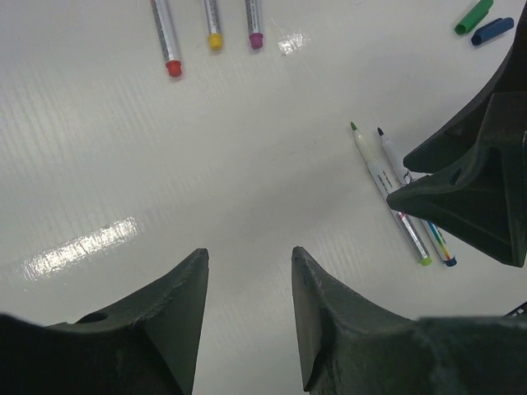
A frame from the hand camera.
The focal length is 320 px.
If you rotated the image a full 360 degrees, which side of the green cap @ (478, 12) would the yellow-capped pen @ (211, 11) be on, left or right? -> left
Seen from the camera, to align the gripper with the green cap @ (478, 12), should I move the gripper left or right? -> right
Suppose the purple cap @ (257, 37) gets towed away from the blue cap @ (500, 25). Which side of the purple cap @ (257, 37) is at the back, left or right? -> right
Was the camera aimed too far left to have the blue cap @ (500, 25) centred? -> yes
